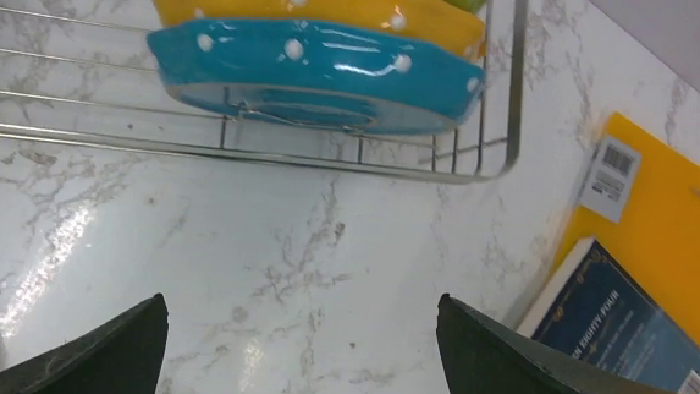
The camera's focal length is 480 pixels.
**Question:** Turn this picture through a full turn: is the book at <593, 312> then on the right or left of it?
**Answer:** right

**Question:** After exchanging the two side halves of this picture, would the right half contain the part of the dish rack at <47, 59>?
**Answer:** yes

